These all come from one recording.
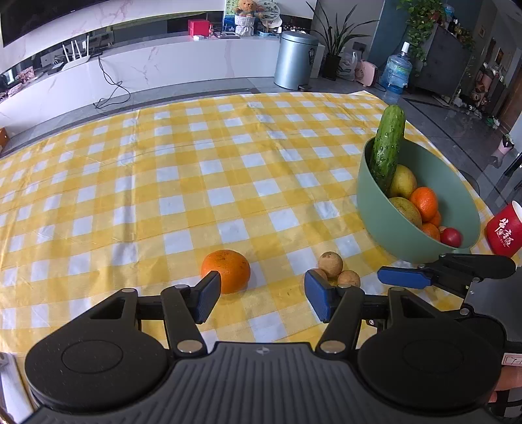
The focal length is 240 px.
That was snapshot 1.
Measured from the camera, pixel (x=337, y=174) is 0.354m away.
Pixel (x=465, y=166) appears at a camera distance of 1.338m.
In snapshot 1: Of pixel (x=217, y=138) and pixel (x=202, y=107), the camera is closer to pixel (x=217, y=138).
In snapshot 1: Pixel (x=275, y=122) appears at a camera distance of 0.426m.
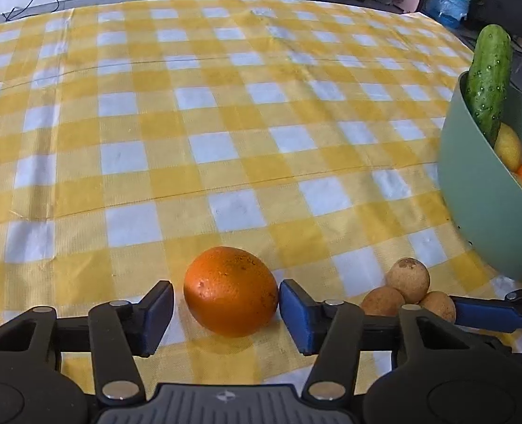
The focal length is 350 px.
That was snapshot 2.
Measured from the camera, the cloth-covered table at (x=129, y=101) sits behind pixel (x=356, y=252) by 0.035m.
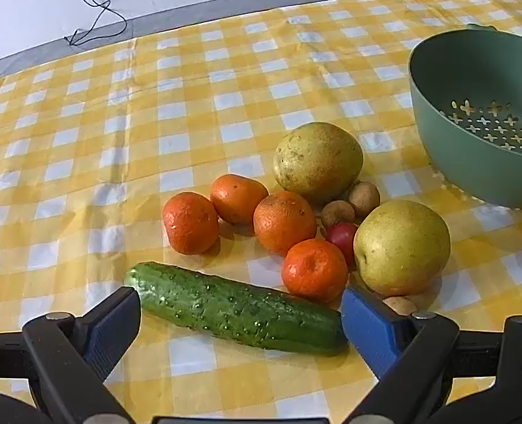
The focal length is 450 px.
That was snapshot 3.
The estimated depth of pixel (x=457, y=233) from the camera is 0.330m.
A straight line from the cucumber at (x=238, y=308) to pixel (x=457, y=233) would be 0.182m long.
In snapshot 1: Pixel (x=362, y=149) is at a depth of 0.412m.
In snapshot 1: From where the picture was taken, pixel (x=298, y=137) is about 0.402m away.
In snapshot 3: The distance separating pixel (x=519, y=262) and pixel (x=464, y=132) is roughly 0.111m.
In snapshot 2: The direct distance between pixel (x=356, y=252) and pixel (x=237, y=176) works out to 0.090m.
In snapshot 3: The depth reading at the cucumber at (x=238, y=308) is 0.268m.
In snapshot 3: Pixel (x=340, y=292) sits 0.292m from the camera.
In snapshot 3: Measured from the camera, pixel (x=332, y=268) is 0.283m away.
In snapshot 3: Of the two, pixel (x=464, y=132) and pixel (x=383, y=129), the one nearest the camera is pixel (x=464, y=132).
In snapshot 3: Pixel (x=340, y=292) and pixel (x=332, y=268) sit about 0.021m from each other.
